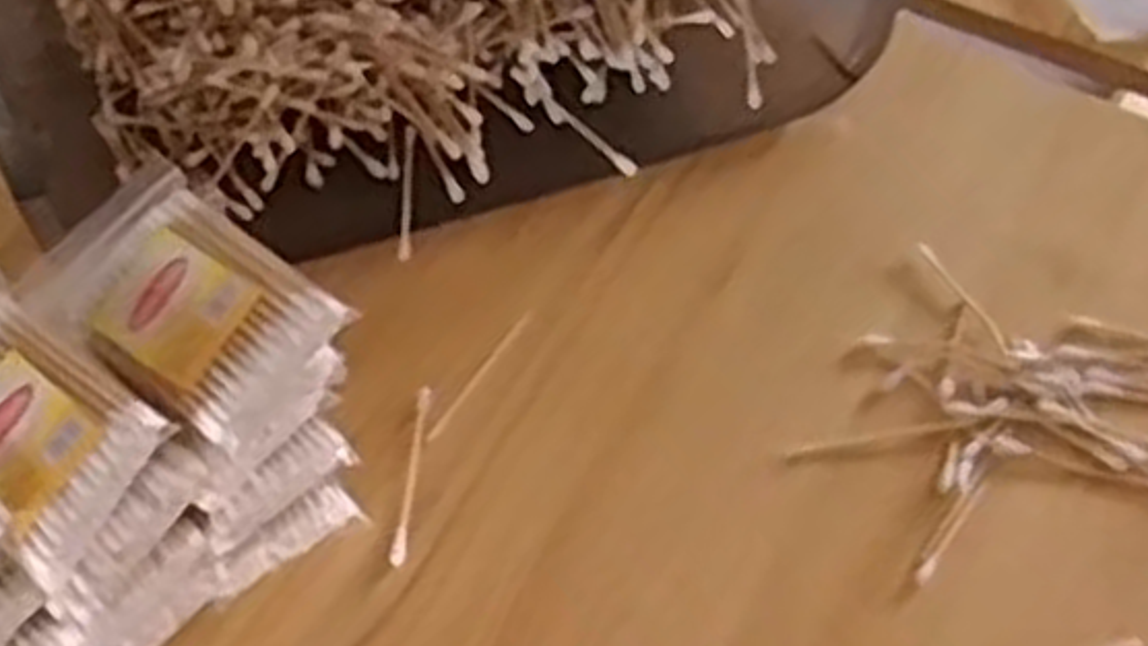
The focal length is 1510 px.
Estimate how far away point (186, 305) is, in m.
0.48
